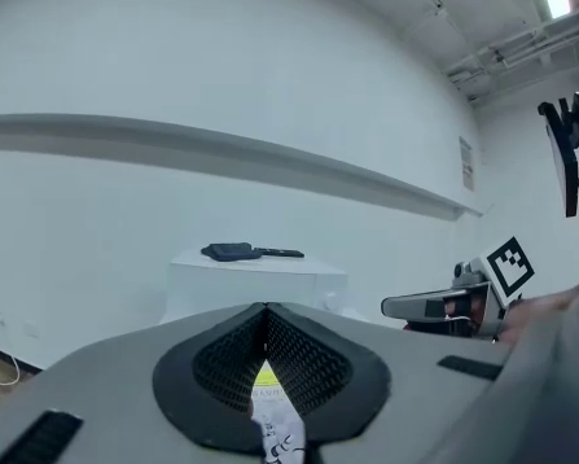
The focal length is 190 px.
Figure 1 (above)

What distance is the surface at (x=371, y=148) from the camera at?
Roughly 1.067 m.
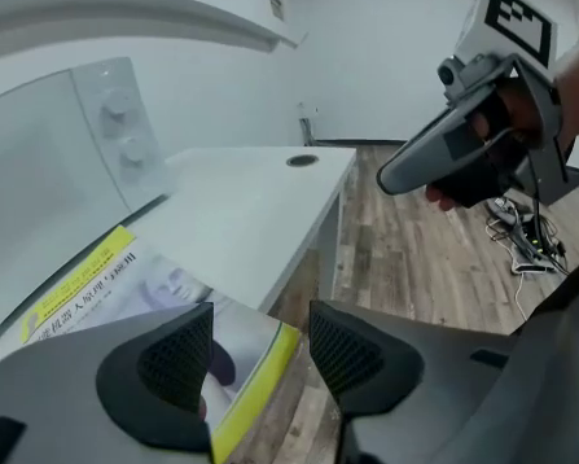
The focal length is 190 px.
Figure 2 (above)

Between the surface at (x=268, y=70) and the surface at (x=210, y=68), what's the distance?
approx 0.967 m
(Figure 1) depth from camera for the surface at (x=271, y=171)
Approximately 0.985 m.
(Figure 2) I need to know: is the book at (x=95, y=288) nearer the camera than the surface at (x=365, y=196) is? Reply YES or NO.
YES
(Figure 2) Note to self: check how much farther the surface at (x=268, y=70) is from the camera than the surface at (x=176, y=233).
The surface at (x=268, y=70) sits 1.367 m further back.
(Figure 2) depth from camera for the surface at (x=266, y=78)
Looks like 1.585 m.
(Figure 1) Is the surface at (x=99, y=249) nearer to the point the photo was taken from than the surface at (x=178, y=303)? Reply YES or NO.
NO
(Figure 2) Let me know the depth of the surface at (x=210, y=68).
Roughly 0.919 m.
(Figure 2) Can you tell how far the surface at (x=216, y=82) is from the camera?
About 1.004 m.
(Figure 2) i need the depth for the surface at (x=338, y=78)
Estimated at 2.099 m.
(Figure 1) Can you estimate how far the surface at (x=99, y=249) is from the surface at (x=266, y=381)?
0.897 m
